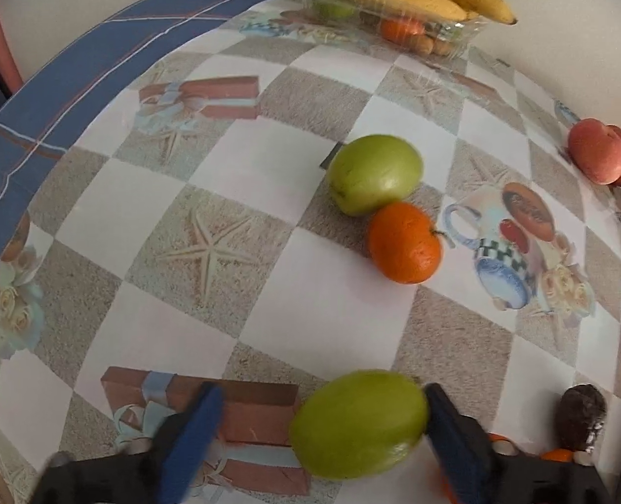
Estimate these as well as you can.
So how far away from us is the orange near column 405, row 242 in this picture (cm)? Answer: approx. 11.5 cm
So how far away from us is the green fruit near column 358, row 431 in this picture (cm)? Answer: approx. 8.0 cm
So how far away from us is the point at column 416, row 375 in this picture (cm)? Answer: approx. 12.1 cm
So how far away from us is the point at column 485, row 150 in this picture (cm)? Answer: approx. 18.5 cm
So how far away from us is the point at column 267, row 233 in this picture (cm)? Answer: approx. 14.3 cm
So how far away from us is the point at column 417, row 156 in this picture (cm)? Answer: approx. 13.5 cm
